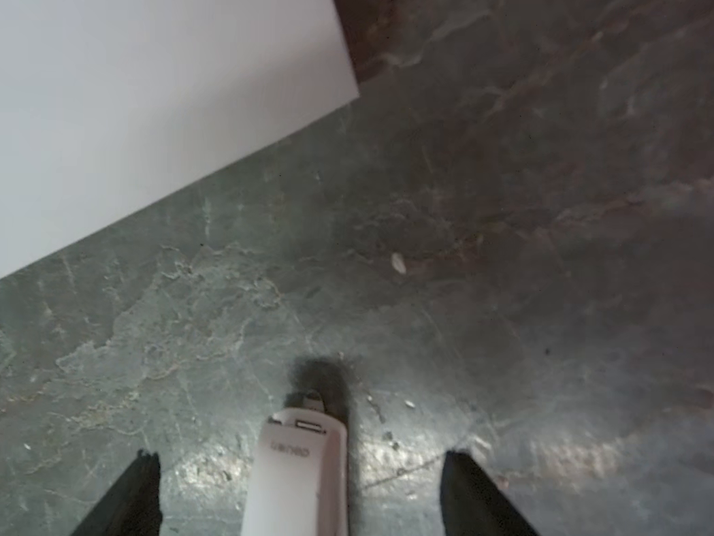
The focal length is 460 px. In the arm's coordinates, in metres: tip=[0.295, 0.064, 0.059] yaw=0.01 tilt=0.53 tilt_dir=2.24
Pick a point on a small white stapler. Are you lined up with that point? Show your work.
Small white stapler: at (295, 524)
Spot straight below the gripper: (351, 391)
Error right in the picture ≈ -0.008 m
Error up in the picture ≈ -0.022 m
Picture right, in the arm's axes = (cos(yaw), sin(yaw)) = (cos(0.01), sin(0.01)) = (1.000, 0.010)
Picture up, in the arm's axes = (-sin(yaw), cos(yaw)) = (-0.010, 1.000)
Move = error right × picture right + error up × picture up = -0.008 × (1.000, 0.010) + (-0.022) × (-0.010, 1.000) = (-0.008, -0.022) m
Goal = tip + move = (0.295, 0.064) + (-0.008, -0.022) = (0.287, 0.042) m
Distance to move = √((-0.008)² + (-0.022)²) = 0.023 m
Lined up (within 0.02 m)? 0.023 ≥ 0.02, so no
